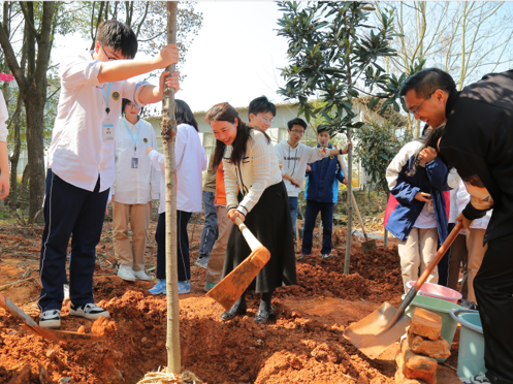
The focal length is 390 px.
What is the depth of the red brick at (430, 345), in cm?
229.1
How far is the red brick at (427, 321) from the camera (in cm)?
233.2
